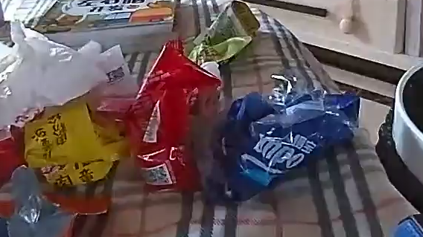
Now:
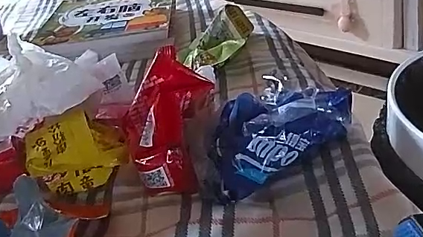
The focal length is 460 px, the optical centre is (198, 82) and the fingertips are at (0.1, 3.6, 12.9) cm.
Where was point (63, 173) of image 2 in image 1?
[62, 165]
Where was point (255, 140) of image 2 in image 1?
[262, 140]
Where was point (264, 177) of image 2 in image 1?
[268, 178]
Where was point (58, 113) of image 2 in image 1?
[59, 103]
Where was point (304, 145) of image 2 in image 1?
[311, 147]
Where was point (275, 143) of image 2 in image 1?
[282, 144]
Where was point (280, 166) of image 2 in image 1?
[285, 167]
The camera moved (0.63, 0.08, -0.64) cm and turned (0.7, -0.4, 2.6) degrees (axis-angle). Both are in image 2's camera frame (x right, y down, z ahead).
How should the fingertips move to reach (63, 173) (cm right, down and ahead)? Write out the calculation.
Same point in image 1: (62, 165)
Lens distortion: small
Corrected for the turn = (62, 165) rotated by (-0.7, 0.4, -2.6) degrees = (69, 177)
Shift in x = 69 − 63 = 6 px, too small to triangulate
Depth by eye ≈ 27.8 cm
Right of the camera ≈ -8.5 cm
Down from the camera ≈ 5.8 cm
Offset = (right, down, depth) − fingertips = (-8.5, 5.8, 27.8) − (0.1, 3.6, 12.9) = (-8.6, 2.2, 14.9) cm
Would closing now pinch that exact spot? no
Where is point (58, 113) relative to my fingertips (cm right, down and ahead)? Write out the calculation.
Same point in image 1: (59, 103)
Lens distortion: small
Corrected for the turn = (59, 103) rotated by (-0.7, 0.4, -2.6) degrees = (64, 115)
Shift in x = 64 − 58 = 6 px, too small to triangulate
Depth by eye ≈ 28.7 cm
Right of the camera ≈ -9.0 cm
Down from the camera ≈ 2.0 cm
Offset = (right, down, depth) − fingertips = (-9.0, 2.0, 28.7) − (0.1, 3.6, 12.9) = (-9.1, -1.6, 15.8) cm
Would closing now pinch that exact spot? no
